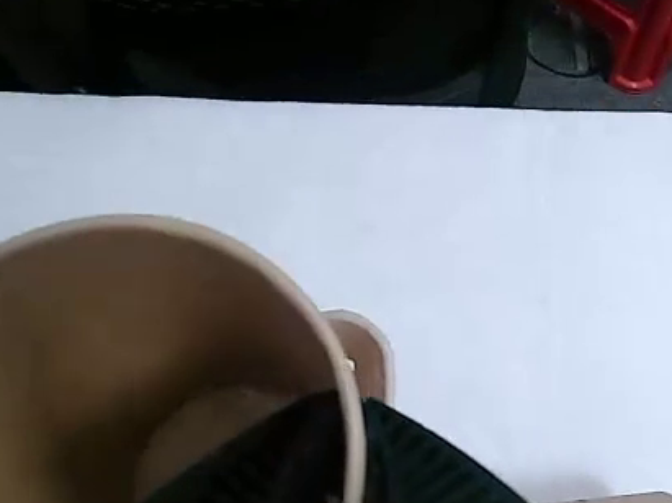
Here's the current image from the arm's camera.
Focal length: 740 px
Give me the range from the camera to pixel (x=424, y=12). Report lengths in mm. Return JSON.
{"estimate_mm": 685}
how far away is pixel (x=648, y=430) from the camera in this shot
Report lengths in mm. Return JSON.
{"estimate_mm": 340}
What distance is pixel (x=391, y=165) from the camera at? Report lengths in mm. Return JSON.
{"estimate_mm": 424}
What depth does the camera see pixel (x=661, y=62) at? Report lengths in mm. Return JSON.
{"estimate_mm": 1108}
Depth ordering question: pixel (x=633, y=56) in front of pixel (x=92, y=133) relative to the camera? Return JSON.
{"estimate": false}
